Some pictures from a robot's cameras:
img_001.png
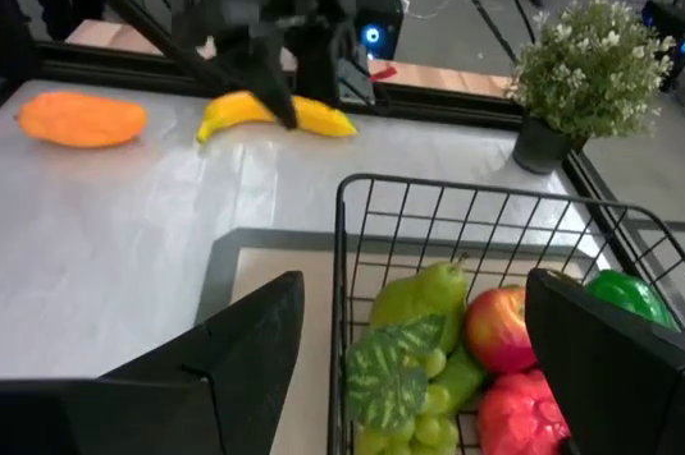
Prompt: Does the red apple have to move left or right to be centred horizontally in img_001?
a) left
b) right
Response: a

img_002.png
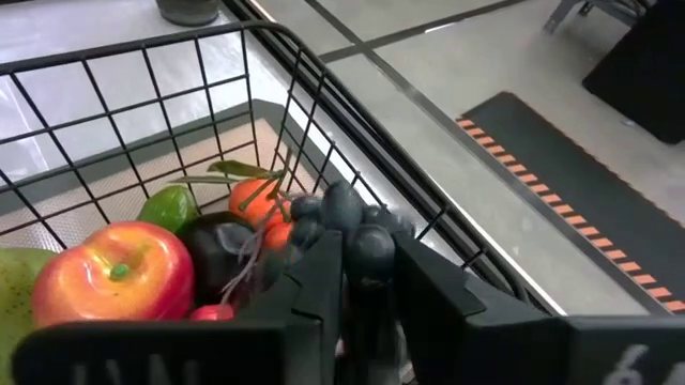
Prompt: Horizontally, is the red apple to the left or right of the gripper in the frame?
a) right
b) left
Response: b

